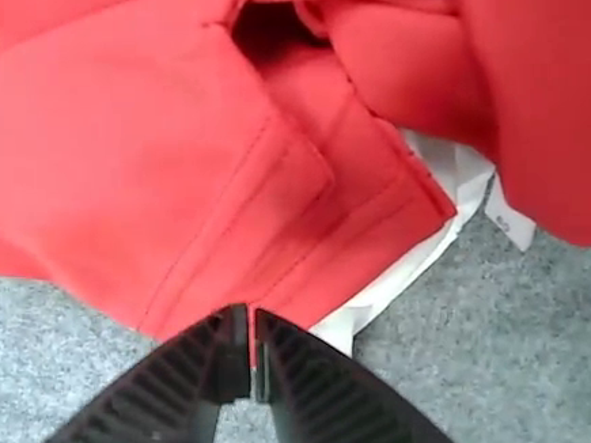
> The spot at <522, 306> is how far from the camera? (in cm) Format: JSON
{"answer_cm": 20.5}
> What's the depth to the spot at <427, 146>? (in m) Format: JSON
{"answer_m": 0.136}
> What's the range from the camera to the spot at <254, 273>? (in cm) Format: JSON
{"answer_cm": 15.8}
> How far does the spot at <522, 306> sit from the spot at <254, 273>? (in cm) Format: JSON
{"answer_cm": 9.8}
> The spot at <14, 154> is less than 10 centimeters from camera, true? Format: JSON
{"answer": false}
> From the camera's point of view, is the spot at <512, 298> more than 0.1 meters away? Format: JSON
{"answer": true}
